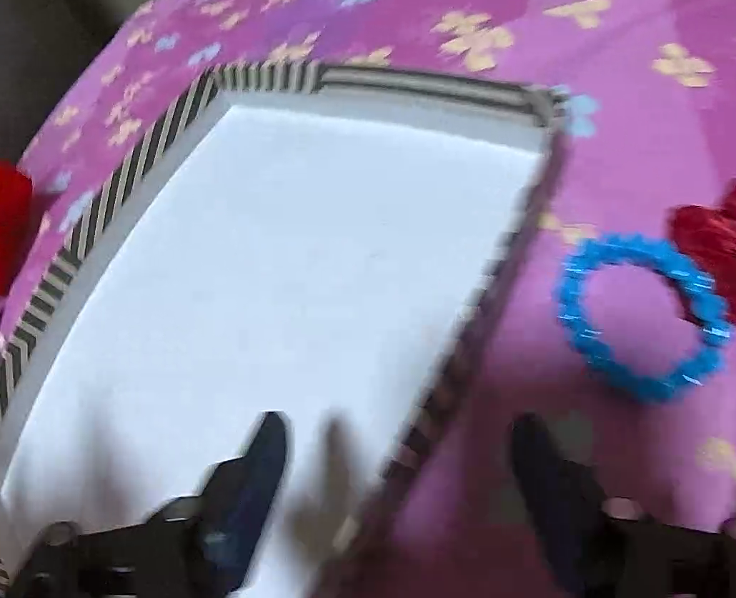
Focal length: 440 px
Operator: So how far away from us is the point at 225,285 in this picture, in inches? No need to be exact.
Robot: Around 8 in
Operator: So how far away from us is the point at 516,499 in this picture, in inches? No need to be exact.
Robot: Around 5 in
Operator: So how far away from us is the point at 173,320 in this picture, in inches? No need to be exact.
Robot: Around 8 in
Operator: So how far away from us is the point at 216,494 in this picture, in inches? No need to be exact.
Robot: Around 3 in
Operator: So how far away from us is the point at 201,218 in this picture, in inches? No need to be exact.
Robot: Around 9 in
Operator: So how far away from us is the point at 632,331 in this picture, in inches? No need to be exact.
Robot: Around 5 in
